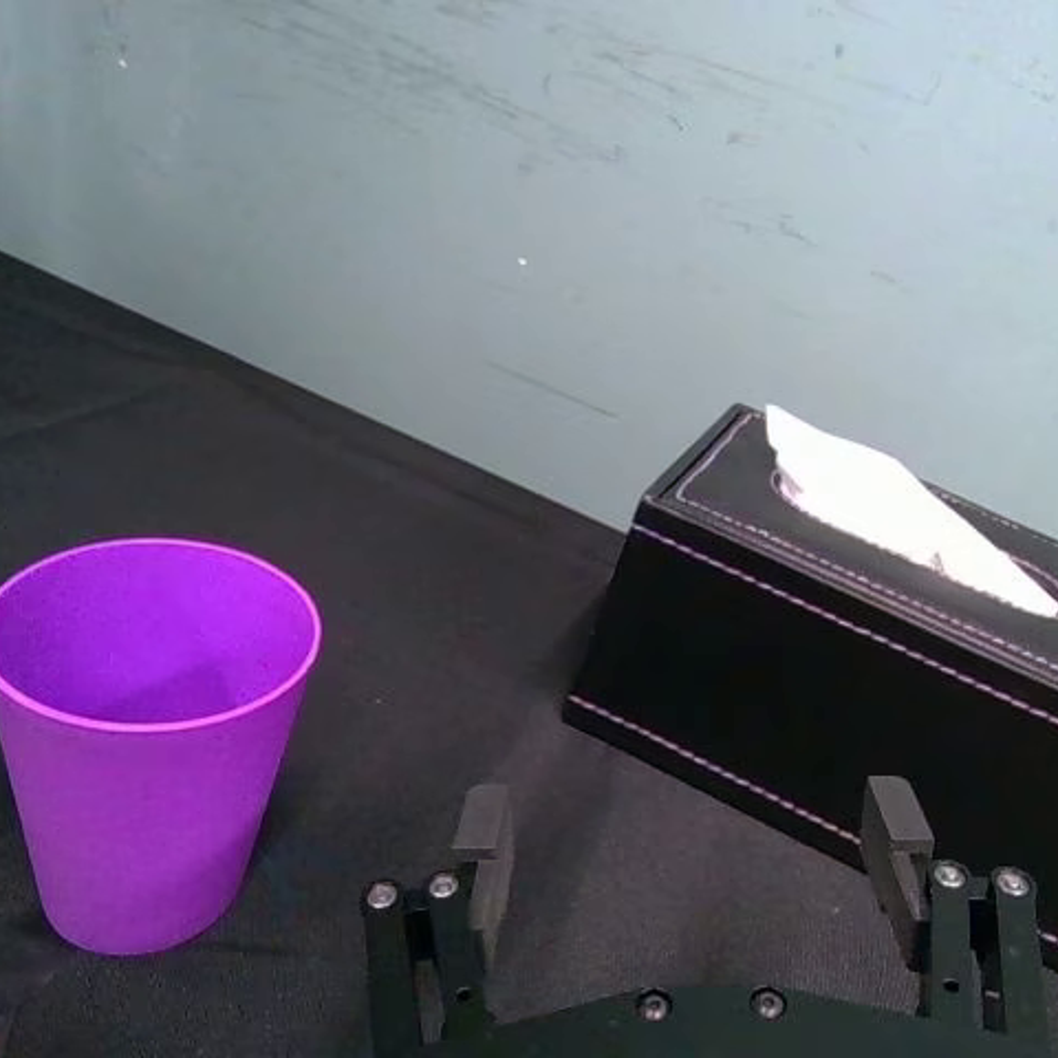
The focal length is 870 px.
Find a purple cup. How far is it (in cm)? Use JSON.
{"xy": [139, 748], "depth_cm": 15.6}
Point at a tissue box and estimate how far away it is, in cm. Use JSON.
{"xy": [911, 660], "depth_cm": 25.9}
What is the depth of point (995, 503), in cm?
62.9
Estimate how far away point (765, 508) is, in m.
0.290
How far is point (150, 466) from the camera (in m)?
0.370
